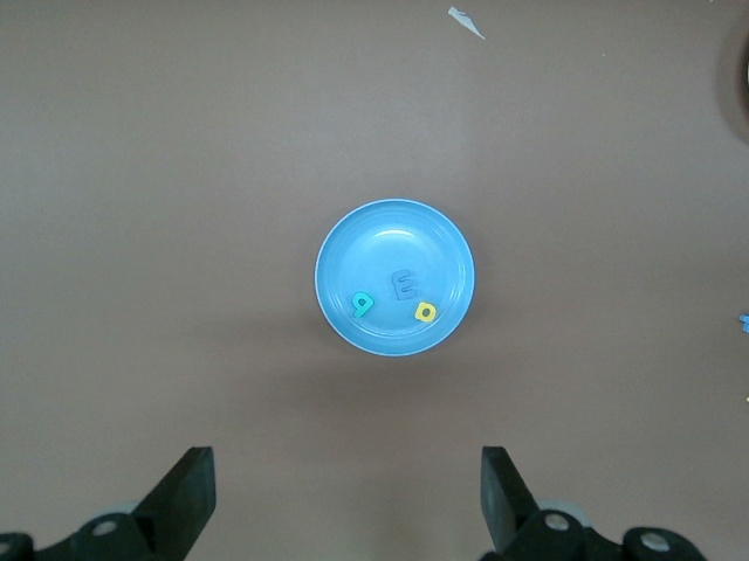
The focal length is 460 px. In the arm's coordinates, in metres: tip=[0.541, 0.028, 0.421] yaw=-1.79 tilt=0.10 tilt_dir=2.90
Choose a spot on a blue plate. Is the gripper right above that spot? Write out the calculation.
Blue plate: at (393, 269)
Going straight down, the gripper lands at: (370, 273)
Gap right in the image ≈ 0.030 m
Gap up in the image ≈ 0.005 m
Image right, in the arm's axes = (cos(yaw), sin(yaw)) = (cos(-1.79), sin(-1.79)) = (-0.217, -0.976)
Image up, in the arm's axes = (-sin(yaw), cos(yaw)) = (0.976, -0.217)
Move = gap right × image right + gap up × image up = 0.030 × (-0.217, -0.976) + 0.005 × (0.976, -0.217) = (-0.002, -0.030) m
Target = tip + move = (0.541, 0.028) + (-0.002, -0.030) = (0.539, -0.002) m
Length of the move = √((-0.002)² + (-0.030)²) = 0.030 m
Lined up (within 0.02 m)? 0.030 ≥ 0.02, so no
